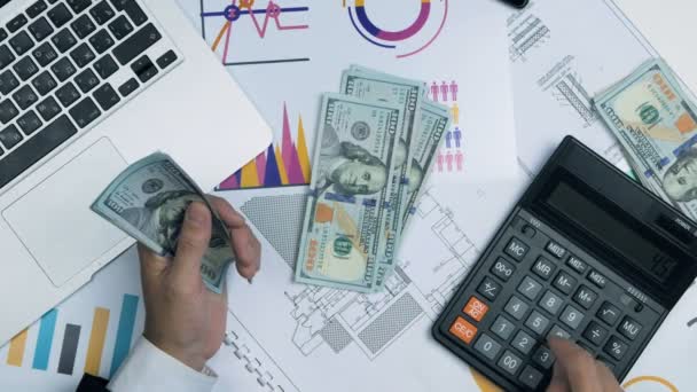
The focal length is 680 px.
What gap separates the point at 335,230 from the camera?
0.68 metres

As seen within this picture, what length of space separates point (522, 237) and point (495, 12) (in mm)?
237

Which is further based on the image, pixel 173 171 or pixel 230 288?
pixel 230 288

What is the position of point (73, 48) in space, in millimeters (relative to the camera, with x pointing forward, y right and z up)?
(629, -256, 137)

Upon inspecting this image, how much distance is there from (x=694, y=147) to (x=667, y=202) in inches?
2.8

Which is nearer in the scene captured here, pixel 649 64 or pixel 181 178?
pixel 181 178

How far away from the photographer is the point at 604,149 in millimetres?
703

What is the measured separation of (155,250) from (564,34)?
47 centimetres

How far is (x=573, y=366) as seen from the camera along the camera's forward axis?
0.61 meters

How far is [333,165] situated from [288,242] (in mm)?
90

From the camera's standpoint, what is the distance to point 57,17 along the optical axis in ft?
2.07

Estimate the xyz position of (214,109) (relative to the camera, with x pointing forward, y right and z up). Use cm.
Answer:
(66, -13, 8)

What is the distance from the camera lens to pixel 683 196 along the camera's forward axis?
2.27ft

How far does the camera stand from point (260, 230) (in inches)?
26.7

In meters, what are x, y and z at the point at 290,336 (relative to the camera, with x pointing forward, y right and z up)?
(0.67, -0.06, -0.14)

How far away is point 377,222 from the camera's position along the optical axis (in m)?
0.68

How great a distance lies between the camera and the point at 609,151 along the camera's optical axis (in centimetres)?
70

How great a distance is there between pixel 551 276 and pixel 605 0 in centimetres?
30

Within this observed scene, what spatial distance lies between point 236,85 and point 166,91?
7cm

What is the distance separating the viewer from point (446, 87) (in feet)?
2.28

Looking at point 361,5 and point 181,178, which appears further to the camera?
point 361,5
